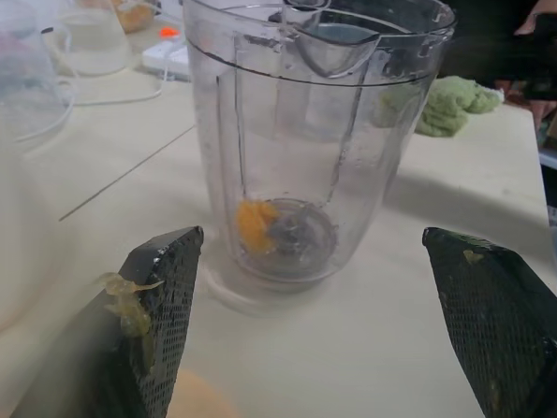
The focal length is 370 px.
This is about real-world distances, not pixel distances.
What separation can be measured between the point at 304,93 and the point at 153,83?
1.384ft

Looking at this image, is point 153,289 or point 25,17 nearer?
point 153,289

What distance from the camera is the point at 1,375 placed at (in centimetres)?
20.4

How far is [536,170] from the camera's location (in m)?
0.43

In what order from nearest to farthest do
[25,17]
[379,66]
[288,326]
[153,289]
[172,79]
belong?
[153,289], [379,66], [288,326], [25,17], [172,79]

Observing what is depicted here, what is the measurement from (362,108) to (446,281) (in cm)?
8.5

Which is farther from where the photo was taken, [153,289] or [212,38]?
[212,38]

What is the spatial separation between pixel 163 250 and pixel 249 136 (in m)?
0.10

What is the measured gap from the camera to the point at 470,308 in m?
0.08

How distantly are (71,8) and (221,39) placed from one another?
46.0 cm

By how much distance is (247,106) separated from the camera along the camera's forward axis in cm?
15.2

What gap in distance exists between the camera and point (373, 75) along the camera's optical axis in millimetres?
136

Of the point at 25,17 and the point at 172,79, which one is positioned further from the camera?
the point at 172,79

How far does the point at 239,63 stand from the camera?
0.14 m

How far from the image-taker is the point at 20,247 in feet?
0.70

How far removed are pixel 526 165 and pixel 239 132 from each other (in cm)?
41.5

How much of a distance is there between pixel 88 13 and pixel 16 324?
43.0 cm

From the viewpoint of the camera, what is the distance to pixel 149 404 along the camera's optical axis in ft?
0.21

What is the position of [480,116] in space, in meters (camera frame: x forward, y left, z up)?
(0.529, -0.293, 0.135)

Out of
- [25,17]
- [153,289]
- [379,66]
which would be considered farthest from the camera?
[25,17]

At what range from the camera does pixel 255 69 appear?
0.14 m

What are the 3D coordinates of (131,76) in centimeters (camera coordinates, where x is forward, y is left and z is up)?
(51.1, 20.6, 18.7)

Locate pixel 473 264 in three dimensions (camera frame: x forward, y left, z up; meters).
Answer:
(0.077, -0.041, -0.012)
